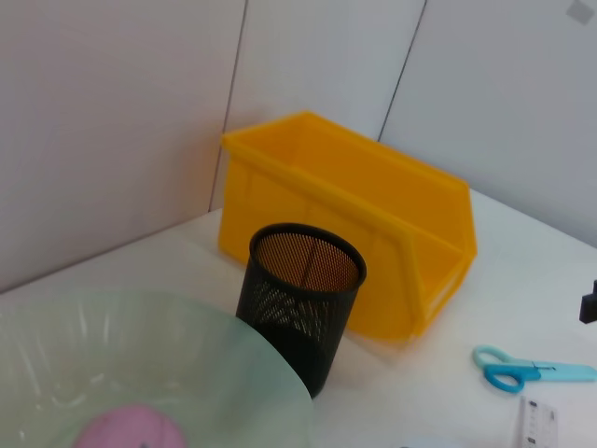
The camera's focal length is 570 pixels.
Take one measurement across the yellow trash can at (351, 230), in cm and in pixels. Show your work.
Actual size ≈ 23.3 cm
Edges: (227, 175), (461, 279)
Size in the image = √((461 - 227)² + (279 - 175)²) = 256 px
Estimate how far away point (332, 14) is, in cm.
63.1
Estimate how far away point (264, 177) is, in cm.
48.2
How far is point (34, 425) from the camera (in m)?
0.348
